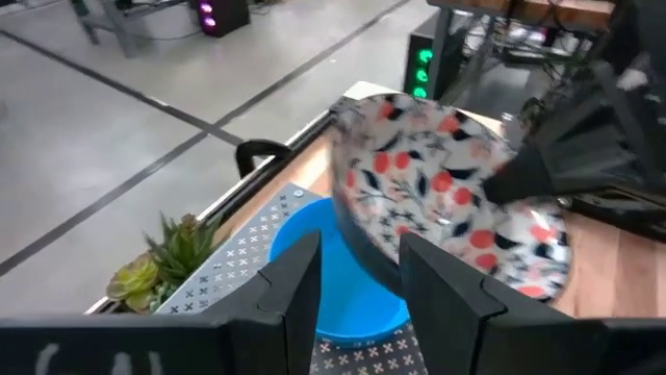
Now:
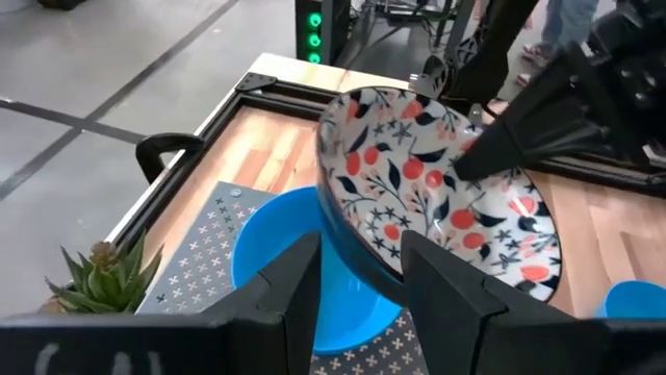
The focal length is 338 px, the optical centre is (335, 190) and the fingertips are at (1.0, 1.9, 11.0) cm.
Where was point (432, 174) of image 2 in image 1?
[460, 191]
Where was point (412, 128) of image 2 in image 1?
[447, 142]
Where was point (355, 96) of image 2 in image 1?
[389, 98]
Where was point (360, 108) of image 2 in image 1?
[394, 111]
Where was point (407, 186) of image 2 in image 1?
[432, 198]
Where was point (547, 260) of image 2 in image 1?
[549, 284]
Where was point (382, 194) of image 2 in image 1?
[405, 198]
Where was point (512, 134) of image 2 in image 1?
[543, 159]
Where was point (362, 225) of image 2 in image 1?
[375, 218]
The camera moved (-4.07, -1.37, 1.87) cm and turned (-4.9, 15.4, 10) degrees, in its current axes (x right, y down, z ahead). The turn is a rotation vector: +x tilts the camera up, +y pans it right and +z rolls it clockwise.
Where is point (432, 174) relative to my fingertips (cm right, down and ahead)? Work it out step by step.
Match in image 1: (460, 191)
Lens distortion: small
Corrected for the turn = (460, 191) rotated by (4.9, -15.4, -10) degrees = (361, 150)
Parallax in x = 361 - 432 = -71 px
Pixels from centre = 361 - 335 = 26 px
Depth = (focal length * move right - pixels from centre * move ahead) / parallax = (338 * (-4.07) - 26 * 1.87) / (-71) = (-1375.66 - 48.62) / (-71) = -1424.28 / (-71) = 20.1 cm
Right of the camera = (x - centre x) * depth / focal length = (432 - 335) * 20.1 / 338 = 5.8 cm
Down from the camera = (y - centre y) * depth / focal length = (174 - 190) * 20.1 / 338 = -1.0 cm
From the fingertips = (right, down, depth) - fingertips = (5.8, -1.0, 20.1) - (1.0, 1.9, 11.0) = (4.8, -2.9, 9.1) cm
Between the fingers? no
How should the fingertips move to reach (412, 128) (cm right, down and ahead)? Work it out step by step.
Match in image 1: (447, 142)
Lens distortion: small
Corrected for the turn = (447, 142) rotated by (4.9, -15.4, -10) degrees = (342, 105)
Parallax in x = 342 - 412 = -70 px
Pixels from centre = 342 - 335 = 7 px
Depth = (focal length * move right - pixels from centre * move ahead) / parallax = (338 * (-4.07) - 7 * 1.87) / (-70) = (-1375.66 - 13.09) / (-70) = -1388.75 / (-70) = 19.8 cm
Right of the camera = (x - centre x) * depth / focal length = (412 - 335) * 19.8 / 338 = 4.5 cm
Down from the camera = (y - centre y) * depth / focal length = (128 - 190) * 19.8 / 338 = -3.6 cm
From the fingertips = (right, down, depth) - fingertips = (4.5, -3.6, 19.8) - (1.0, 1.9, 11.0) = (3.5, -5.5, 8.8) cm
Between the fingers? no
